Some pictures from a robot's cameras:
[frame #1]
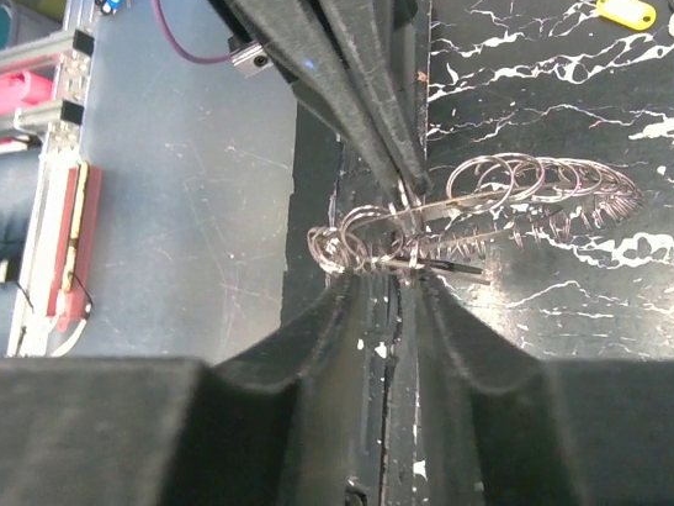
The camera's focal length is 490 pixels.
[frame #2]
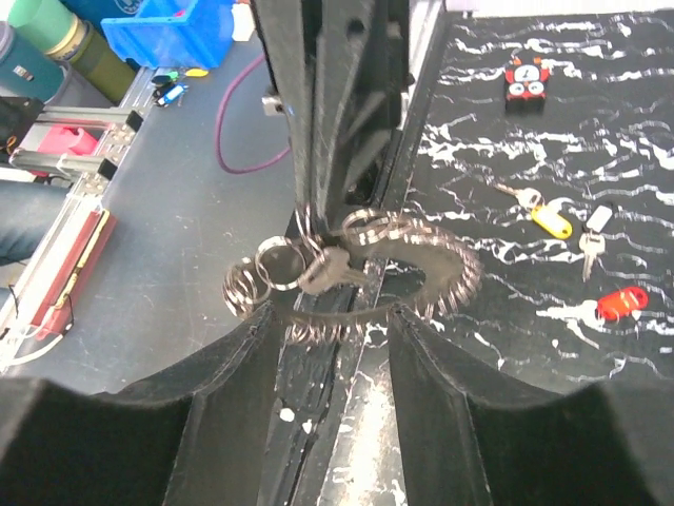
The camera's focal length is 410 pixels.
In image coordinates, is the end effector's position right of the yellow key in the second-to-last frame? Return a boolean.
false
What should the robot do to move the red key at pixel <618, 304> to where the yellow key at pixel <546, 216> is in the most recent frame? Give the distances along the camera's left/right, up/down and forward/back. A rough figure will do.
5 cm to the left, 10 cm up and 6 cm forward
